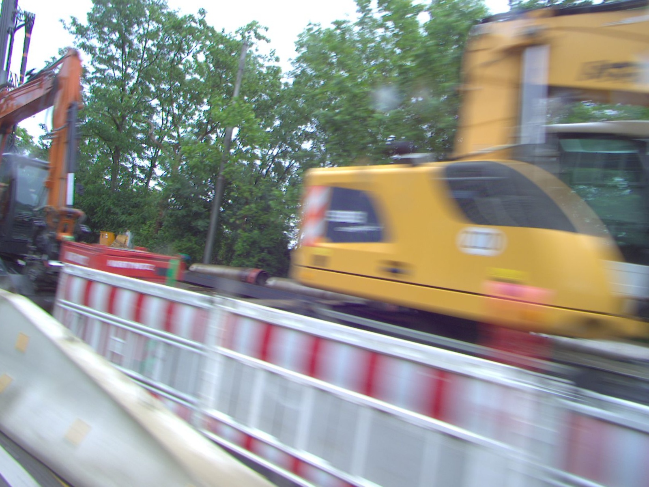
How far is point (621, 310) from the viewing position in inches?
102

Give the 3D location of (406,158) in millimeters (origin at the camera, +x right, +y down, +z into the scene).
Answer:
(657, -661, 3250)

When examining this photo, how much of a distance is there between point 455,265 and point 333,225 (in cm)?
118

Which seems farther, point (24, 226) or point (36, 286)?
point (24, 226)

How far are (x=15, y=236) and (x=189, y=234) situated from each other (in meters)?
9.81

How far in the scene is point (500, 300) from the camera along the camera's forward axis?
106 inches

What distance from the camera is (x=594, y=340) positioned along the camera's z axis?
8.75ft

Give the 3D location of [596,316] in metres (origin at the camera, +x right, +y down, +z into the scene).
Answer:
(1.69, 0.44, 2.50)

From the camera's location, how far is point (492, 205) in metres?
2.89

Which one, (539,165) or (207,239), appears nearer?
(539,165)

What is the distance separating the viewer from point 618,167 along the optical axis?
414cm

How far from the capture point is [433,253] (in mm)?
3028

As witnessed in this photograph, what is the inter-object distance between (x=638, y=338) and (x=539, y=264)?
67.0 inches

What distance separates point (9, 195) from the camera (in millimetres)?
7991

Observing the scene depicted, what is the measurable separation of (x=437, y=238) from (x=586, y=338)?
115 centimetres

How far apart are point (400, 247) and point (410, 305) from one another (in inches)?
17.7

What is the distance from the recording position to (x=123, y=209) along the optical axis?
20756 millimetres

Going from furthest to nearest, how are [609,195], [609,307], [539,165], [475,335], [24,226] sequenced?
[24,226] > [609,195] > [475,335] > [539,165] > [609,307]

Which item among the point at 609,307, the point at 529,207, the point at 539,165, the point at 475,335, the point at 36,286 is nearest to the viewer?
the point at 609,307

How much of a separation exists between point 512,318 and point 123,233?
2084 cm

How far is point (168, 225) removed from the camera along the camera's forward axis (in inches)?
745

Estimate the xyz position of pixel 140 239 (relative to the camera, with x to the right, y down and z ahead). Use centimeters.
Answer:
(-891, -18, 1930)

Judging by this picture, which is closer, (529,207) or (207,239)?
(529,207)
